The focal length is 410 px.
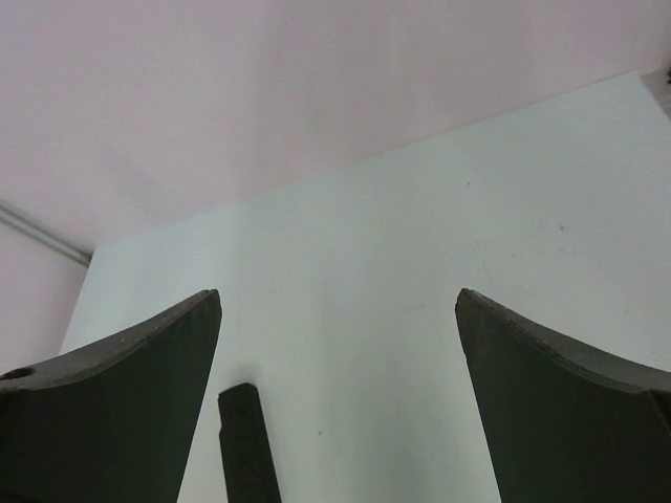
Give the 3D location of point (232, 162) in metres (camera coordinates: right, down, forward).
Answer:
(-0.191, -0.162, 0.725)

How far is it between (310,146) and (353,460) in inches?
19.13

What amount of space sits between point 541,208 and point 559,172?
6.4cm

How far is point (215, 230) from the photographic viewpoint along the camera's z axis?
81.9 cm

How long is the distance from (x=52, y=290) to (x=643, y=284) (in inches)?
41.51

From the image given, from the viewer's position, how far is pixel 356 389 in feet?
1.758

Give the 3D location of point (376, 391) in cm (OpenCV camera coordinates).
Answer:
(4.7, 17.6, 52.5)

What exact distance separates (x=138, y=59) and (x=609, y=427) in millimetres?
662

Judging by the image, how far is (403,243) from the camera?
0.621 m

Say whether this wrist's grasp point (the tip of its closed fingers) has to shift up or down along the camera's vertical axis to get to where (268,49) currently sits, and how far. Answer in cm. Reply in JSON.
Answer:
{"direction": "up", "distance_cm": 29.6}

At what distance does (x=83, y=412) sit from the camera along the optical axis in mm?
72

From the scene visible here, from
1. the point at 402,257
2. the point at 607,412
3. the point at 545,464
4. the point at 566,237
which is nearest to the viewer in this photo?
the point at 607,412

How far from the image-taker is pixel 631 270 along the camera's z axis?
47.2cm

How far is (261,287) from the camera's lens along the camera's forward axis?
69.1 cm

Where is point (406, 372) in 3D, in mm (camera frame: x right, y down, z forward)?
(84, 151, 521)

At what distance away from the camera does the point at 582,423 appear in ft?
0.240

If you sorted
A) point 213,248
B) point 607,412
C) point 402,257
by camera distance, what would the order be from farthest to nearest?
point 213,248 → point 402,257 → point 607,412

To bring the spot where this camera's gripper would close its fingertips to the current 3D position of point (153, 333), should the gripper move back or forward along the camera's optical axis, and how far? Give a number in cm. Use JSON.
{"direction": "back", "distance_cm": 4.8}

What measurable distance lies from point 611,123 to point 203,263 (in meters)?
0.710

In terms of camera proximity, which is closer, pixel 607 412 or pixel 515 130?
pixel 607 412

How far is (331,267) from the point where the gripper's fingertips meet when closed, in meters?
0.504

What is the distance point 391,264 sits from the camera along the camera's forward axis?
610 mm

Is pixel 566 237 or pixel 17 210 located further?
pixel 17 210

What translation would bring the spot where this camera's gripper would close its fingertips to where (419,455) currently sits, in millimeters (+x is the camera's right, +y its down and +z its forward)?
(92, 213, 317)

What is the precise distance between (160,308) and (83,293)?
0.270 meters

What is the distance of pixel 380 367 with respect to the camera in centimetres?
53.8
